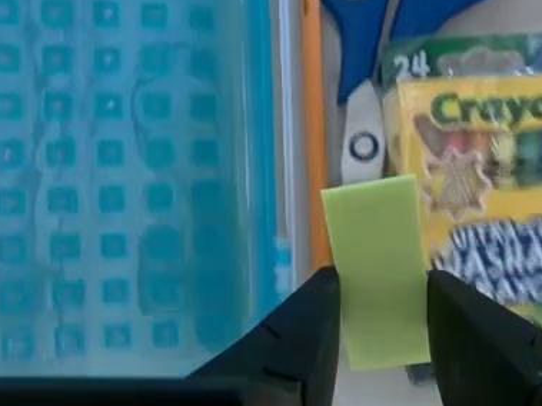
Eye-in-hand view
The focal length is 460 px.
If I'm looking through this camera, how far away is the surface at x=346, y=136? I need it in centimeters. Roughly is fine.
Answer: About 17 centimeters from the camera.
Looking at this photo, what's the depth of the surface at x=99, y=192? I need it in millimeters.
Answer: That's 181 millimeters.
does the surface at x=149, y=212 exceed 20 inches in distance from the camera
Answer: no
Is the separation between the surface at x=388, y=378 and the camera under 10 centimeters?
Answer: no
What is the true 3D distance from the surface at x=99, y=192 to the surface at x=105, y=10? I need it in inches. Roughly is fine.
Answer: Best guess: 3 inches.
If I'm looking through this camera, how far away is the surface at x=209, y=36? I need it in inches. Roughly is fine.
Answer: 7 inches, roughly.
